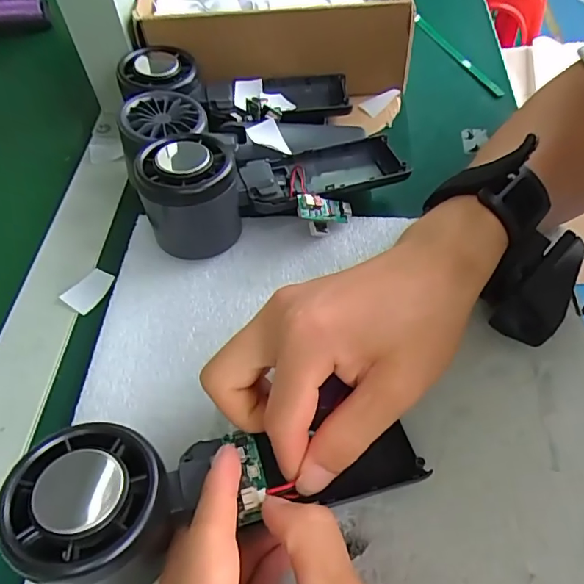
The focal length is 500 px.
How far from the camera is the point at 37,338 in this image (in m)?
0.298

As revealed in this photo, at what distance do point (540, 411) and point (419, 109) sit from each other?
10.50 inches

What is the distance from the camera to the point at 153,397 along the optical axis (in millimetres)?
260

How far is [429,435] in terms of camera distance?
0.796 feet

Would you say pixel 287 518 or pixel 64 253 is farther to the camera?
pixel 64 253

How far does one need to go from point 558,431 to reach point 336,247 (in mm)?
158

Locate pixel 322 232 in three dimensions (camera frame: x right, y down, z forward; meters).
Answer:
(0.019, -0.037, 0.311)

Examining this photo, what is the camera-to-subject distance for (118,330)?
11.22 inches

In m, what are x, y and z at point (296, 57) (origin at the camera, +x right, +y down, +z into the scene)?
(0.004, -0.176, 0.383)

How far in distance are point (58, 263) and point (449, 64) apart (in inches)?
14.06

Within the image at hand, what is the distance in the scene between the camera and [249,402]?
0.212 meters

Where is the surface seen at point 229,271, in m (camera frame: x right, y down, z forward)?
(-0.038, -0.012, 0.307)

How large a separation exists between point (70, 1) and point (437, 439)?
0.363m

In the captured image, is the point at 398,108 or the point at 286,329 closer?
the point at 286,329

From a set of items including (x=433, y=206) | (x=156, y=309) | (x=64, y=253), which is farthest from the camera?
(x=64, y=253)

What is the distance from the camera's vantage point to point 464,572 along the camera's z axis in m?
0.205

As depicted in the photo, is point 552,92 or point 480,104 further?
point 480,104

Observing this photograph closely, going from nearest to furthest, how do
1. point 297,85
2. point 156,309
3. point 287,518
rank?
point 287,518 → point 156,309 → point 297,85

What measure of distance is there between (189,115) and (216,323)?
138 mm

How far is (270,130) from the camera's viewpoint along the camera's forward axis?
34.5cm

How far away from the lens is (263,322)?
0.210 meters

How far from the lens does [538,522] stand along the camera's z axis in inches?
8.40
